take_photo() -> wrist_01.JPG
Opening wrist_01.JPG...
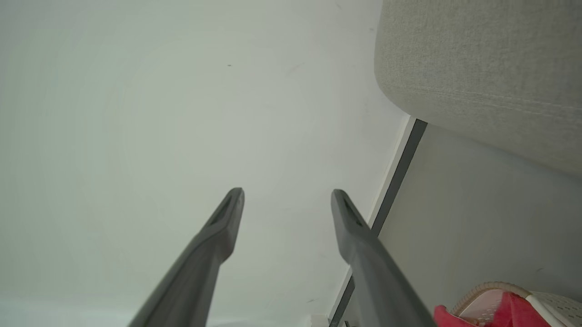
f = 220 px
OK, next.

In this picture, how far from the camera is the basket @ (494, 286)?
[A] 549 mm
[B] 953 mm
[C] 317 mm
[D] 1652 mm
C

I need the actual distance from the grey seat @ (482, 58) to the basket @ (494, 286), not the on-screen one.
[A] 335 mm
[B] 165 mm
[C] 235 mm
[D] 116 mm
A

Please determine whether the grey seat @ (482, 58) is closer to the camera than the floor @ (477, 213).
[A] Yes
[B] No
A

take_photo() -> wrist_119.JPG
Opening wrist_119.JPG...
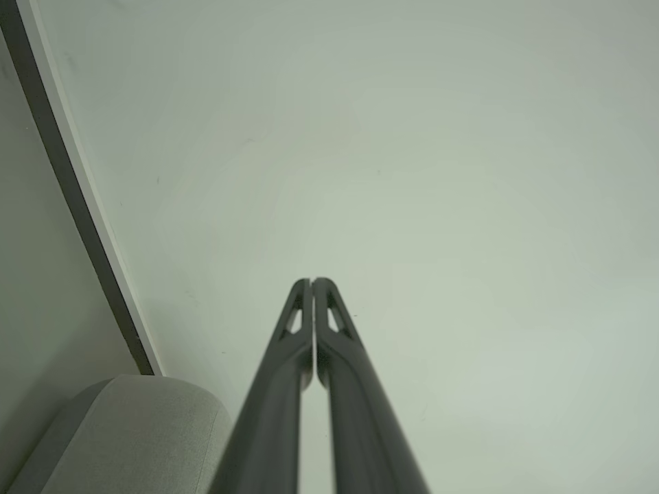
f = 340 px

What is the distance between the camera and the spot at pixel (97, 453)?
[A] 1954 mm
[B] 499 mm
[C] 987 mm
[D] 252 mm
B

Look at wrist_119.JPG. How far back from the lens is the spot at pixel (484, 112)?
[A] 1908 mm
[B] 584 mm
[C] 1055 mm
B

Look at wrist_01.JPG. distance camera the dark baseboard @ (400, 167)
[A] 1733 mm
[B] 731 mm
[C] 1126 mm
B

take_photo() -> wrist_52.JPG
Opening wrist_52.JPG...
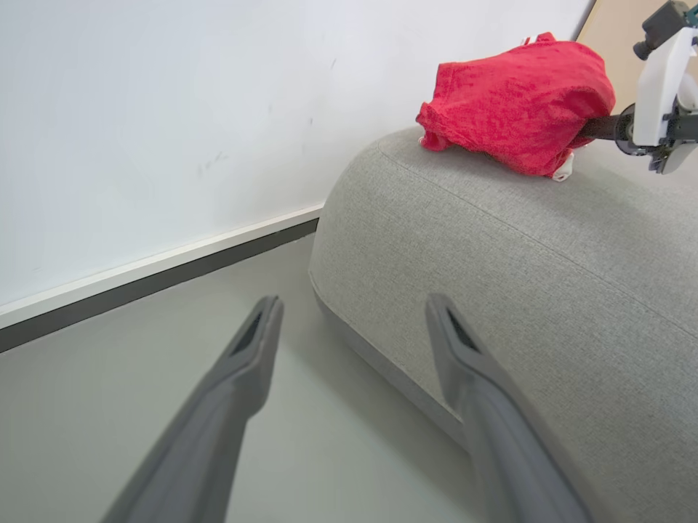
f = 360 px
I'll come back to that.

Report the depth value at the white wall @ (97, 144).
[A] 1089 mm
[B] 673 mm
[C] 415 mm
C

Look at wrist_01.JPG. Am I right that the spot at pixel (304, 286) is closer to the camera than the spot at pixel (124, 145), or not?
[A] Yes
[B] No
B

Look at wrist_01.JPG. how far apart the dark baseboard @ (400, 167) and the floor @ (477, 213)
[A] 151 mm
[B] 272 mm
B

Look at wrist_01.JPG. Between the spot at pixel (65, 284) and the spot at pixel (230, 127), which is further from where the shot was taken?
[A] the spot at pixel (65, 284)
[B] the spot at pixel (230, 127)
A

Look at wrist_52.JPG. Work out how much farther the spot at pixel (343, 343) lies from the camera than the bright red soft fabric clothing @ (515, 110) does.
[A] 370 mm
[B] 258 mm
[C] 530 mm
B

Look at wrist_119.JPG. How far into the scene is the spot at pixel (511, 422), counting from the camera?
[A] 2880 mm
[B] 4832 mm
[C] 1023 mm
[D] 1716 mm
C

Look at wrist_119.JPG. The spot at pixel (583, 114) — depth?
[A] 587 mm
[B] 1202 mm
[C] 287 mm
A

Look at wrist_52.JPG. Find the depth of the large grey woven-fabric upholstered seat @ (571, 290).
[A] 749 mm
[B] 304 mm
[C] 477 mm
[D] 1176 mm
B

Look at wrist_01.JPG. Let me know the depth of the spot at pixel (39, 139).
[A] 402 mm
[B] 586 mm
B

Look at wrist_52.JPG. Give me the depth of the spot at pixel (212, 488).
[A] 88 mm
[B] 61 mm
B

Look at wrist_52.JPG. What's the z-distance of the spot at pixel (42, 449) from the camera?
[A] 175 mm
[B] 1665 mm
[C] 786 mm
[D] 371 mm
D

